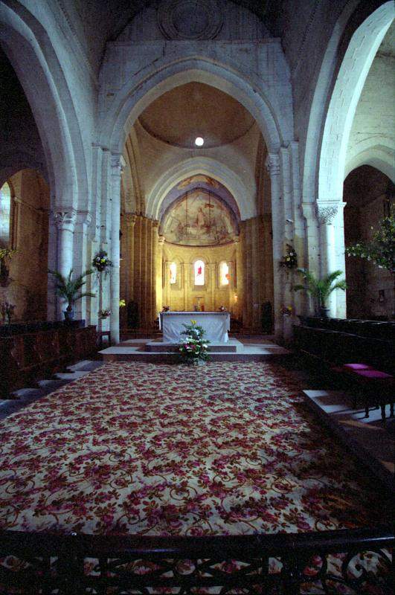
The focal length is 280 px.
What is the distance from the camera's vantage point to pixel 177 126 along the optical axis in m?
17.7

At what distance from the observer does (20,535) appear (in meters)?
1.09

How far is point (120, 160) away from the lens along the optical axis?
1077cm

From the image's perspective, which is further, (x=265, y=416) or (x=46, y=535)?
(x=265, y=416)

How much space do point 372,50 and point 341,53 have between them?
0.70m

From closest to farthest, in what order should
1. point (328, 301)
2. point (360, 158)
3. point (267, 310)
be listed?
1. point (328, 301)
2. point (360, 158)
3. point (267, 310)

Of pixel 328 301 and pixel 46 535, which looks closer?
pixel 46 535

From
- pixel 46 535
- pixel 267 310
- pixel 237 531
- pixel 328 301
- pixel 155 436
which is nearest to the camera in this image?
pixel 46 535

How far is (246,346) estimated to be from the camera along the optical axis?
9.75 metres

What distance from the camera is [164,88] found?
11531 millimetres

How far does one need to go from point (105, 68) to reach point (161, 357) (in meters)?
11.1

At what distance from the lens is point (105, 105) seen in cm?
1067

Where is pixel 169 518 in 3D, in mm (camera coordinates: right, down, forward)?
(-209, 1628, 2082)

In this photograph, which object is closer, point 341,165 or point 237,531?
point 237,531

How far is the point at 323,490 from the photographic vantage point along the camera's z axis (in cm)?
239

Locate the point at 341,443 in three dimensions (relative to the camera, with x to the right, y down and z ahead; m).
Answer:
(1.64, 1.66, 3.20)

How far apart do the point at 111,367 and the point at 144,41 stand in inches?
479

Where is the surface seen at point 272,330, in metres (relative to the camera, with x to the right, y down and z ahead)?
(4.00, 1.76, 15.02)

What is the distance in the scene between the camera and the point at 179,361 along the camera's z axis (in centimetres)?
804

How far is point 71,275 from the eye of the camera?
31.0 ft

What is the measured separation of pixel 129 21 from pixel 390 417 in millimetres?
15274

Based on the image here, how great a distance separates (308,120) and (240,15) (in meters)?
6.05

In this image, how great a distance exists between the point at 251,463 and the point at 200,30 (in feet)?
47.4
